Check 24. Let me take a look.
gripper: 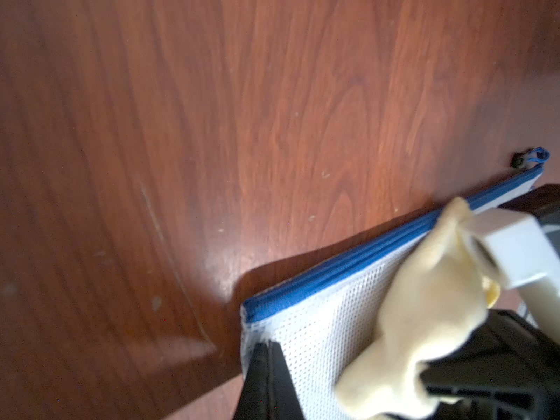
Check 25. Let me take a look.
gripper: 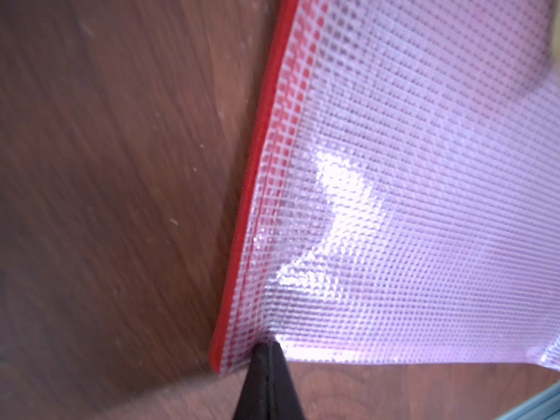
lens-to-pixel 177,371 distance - 0.086 m.
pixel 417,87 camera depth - 0.078 m.
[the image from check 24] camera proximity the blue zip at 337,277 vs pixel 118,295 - Pixel 118,295.
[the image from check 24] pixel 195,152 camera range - 0.063 m.
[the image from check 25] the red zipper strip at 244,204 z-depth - 0.073 m.
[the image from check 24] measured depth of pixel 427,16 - 0.103 m.
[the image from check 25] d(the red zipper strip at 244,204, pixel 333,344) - 0.073 m.
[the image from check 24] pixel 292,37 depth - 0.071 m.
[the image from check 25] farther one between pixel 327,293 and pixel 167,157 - Pixel 327,293.
